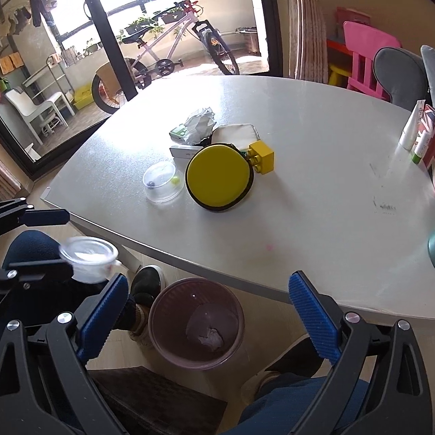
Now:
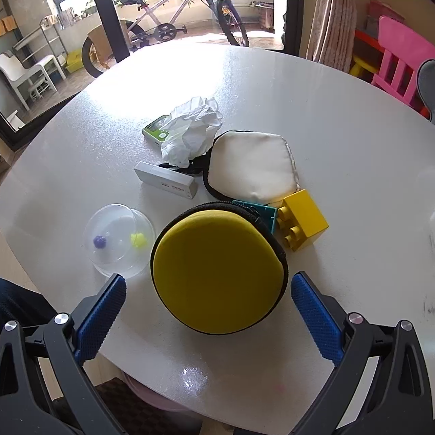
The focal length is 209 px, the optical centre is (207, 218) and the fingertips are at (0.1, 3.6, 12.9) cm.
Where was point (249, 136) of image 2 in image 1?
[232, 125]
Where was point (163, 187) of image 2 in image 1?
[186, 156]
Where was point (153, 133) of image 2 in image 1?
[177, 133]
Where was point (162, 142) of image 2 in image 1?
[183, 135]
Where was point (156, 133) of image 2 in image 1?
[178, 133]
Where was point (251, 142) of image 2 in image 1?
[234, 128]
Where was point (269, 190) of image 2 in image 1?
[243, 146]
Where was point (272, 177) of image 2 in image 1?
[245, 141]
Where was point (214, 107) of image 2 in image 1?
[210, 110]
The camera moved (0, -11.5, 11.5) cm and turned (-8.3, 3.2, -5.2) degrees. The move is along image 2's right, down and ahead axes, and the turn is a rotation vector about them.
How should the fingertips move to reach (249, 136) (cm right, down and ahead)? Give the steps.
Match in image 1: (232, 125)
Lens distortion: too large to triangulate
Estimated depth ≈ 17.9 cm
Right of the camera ≈ 3.9 cm
Down from the camera ≈ -7.6 cm
Offset = (right, down, depth) - fingertips = (3.9, -7.6, 17.9) - (0.1, 3.6, 12.9) = (3.8, -11.2, 5.0) cm
Would closing now pinch that exact spot? no
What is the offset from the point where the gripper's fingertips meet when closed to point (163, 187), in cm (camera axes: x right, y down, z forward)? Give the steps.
Match in image 1: (186, 156)
Lens distortion: small
With the camera's turn undone = (186, 156) rotated by (8.3, -3.2, 5.2) degrees = (180, 118)
Shift in y = 118 - 187 = -69 px
Pixels from centre = 118 - 218 = -100 px
Depth = (focal length × move down - pixels from centre × move ahead) / shift = (209 × (-11.5) - (-100) × 11.5) / (-69) = (-2403.5 - (-1150)) / (-69) = -1253.5 / (-69) = 18.2 cm
Right of the camera = (x - centre x) × depth / focal length = (163 - 207) × 18.2 / 209 = -3.8 cm
Down from the camera = (y - centre y) × depth / focal length = (187 - 218) × 18.2 / 209 = -2.7 cm
Offset = (right, down, depth) - fingertips = (-3.8, -2.7, 18.2) - (0.1, 3.6, 12.9) = (-3.9, -6.3, 5.3) cm
Would closing now pinch that exact spot? no
